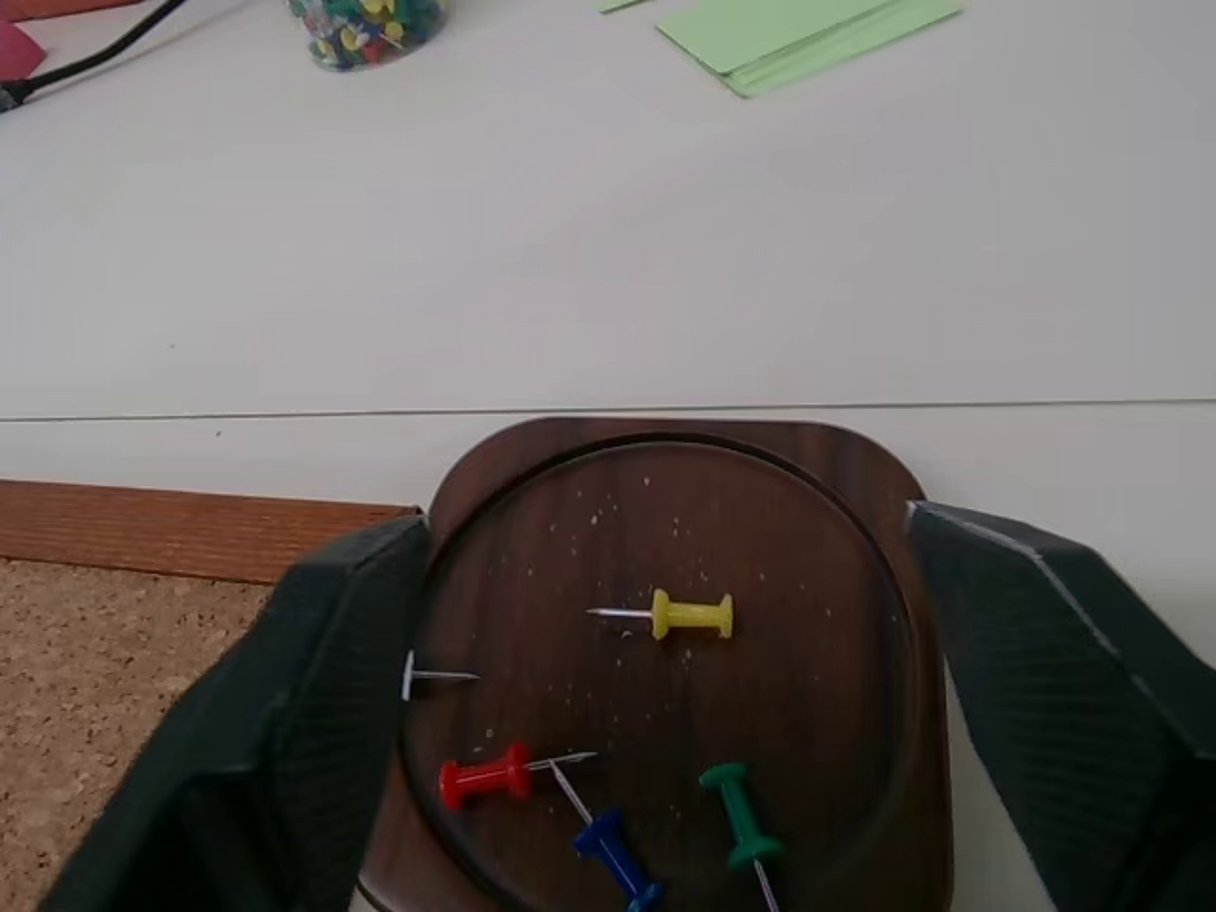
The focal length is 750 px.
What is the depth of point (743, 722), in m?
0.126
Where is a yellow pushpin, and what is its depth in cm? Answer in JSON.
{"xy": [665, 612], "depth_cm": 13.8}
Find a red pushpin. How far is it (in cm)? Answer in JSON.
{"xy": [508, 774], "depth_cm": 12.6}
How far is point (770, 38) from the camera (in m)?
0.268
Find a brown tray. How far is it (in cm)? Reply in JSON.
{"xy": [563, 517], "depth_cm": 15.5}
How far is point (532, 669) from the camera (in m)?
0.140
